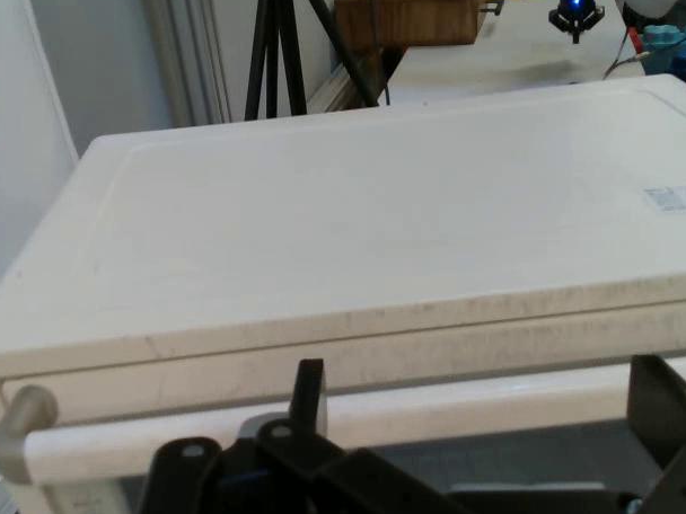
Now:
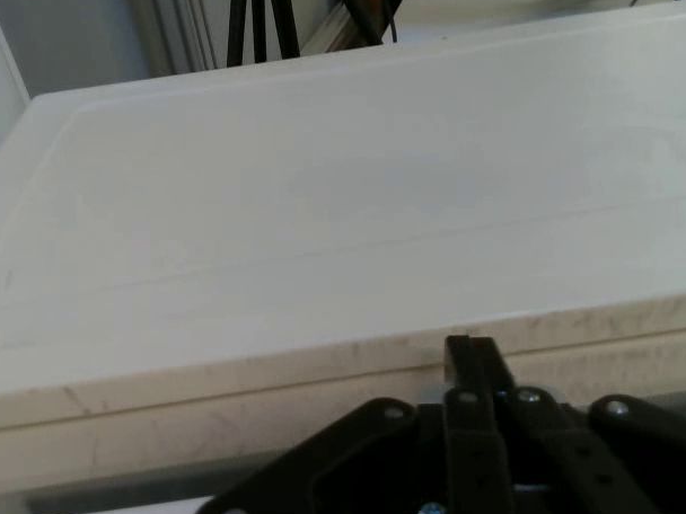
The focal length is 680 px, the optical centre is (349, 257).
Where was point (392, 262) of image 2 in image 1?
[376, 263]
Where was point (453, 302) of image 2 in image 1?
[416, 289]
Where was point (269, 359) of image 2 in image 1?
[288, 322]
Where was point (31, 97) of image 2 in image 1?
[72, 139]
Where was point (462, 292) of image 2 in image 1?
[423, 283]
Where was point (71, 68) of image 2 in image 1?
[106, 115]
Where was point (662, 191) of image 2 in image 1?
[572, 221]
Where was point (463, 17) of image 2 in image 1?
[454, 81]
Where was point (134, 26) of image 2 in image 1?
[161, 80]
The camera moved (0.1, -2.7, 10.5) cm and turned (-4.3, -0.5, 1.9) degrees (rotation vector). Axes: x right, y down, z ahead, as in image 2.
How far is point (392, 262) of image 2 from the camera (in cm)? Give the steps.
In image 1: (376, 263)
Lens distortion: small
Without the rotation = (376, 263) rotated by (4.3, 0.5, -1.9) degrees = (381, 211)
Parallax in y = 211 - 262 = -51 px
Pixels from centre = 211 - 257 = -46 px
Depth = (focal length * move down - pixels from centre * move ahead) / parallax = (680 * (-2.7) - (-46) * 10.5) / (-51) = (-1836 - (-483)) / (-51) = -1353 / (-51) = 26.5 cm
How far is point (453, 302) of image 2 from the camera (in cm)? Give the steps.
In image 1: (416, 289)
Lens distortion: small
Without the rotation = (416, 289) rotated by (4.3, 0.5, -1.9) degrees = (422, 236)
Parallax in y = 236 - 302 = -66 px
Pixels from centre = 236 - 257 = -21 px
Depth = (focal length * move down - pixels from centre * move ahead) / parallax = (680 * (-2.7) - (-21) * 10.5) / (-66) = (-1836 - (-220.5)) / (-66) = -1615.5 / (-66) = 24.5 cm
